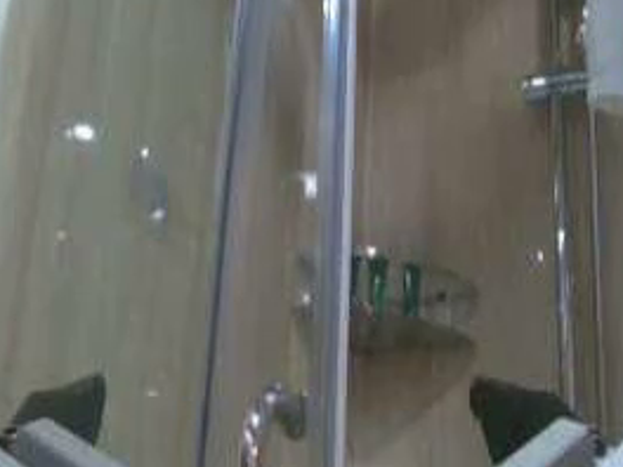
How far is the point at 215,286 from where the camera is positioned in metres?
0.49

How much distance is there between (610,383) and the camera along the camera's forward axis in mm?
1163

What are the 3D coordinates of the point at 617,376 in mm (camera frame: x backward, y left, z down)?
(-1159, -437, 149)

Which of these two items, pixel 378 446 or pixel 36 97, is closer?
pixel 36 97

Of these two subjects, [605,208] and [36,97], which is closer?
[36,97]

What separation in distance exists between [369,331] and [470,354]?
0.541ft

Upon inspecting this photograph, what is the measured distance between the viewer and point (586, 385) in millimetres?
1174

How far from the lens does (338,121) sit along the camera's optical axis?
51.8 centimetres

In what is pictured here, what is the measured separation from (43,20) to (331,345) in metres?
0.54

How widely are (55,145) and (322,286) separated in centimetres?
47.6

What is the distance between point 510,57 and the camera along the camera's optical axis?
1.39 meters

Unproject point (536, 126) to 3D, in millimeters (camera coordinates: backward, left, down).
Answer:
(-1327, -380, -142)

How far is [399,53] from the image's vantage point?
1532 millimetres

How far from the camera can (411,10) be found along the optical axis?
5.054ft

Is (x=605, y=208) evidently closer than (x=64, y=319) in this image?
No

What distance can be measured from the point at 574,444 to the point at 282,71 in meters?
0.40

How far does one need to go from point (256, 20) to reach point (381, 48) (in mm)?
1052

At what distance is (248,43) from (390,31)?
1065mm

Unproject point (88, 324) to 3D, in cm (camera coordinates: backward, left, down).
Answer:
(-81.9, 23.9, 7.1)

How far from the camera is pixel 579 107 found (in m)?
1.27

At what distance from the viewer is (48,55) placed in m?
0.86
